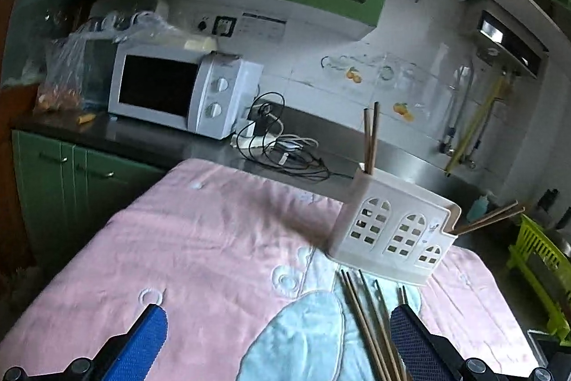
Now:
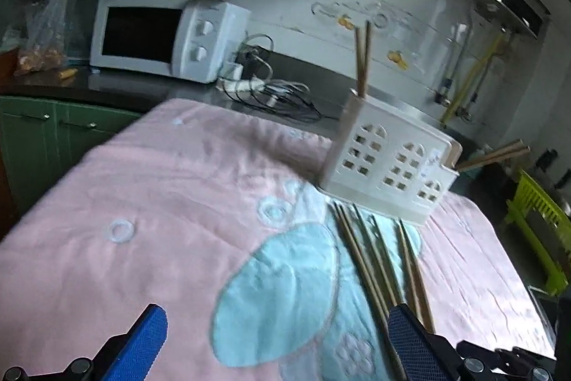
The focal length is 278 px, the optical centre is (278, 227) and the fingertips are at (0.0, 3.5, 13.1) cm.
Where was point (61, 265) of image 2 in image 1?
[98, 328]
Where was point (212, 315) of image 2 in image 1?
[236, 378]
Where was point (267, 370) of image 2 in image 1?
out of view
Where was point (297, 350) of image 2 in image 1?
out of view
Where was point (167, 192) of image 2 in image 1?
[190, 262]
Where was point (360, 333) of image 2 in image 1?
out of view
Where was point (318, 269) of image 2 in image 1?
[326, 335]
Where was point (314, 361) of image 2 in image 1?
out of view
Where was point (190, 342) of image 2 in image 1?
out of view
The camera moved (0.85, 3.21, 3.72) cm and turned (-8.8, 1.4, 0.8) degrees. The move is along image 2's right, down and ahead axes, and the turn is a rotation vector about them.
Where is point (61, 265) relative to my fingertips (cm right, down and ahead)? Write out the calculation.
In image 1: (98, 328)
Lens distortion: too large to triangulate
Estimated depth ≈ 17.7 cm
Right of the camera ≈ -18.0 cm
Down from the camera ≈ 3.1 cm
From the fingertips = (right, down, depth) - fingertips = (-18.0, 3.1, 17.7) - (0.0, 3.5, 13.1) = (-18.0, -0.4, 4.6) cm
Is that point where the fingertips would close? no
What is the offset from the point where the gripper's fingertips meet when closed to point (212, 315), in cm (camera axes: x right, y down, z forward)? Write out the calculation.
In image 1: (236, 378)
Lens distortion: too large to triangulate
Estimated depth ≈ 19.8 cm
Right of the camera ≈ -4.9 cm
Down from the camera ≈ 6.6 cm
From the fingertips = (right, down, depth) - fingertips = (-4.9, 6.6, 19.8) - (0.0, 3.5, 13.1) = (-4.9, 3.1, 6.7) cm
Is that point where the fingertips would close? no
